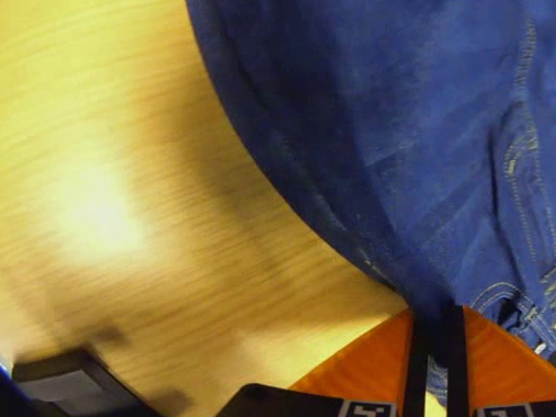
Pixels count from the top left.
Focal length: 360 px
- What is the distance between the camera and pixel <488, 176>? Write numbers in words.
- Fourteen centimetres.
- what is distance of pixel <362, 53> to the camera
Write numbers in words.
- Eleven centimetres.
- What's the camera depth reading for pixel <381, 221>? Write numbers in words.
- Twelve centimetres.
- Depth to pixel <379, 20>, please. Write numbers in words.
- Eleven centimetres.
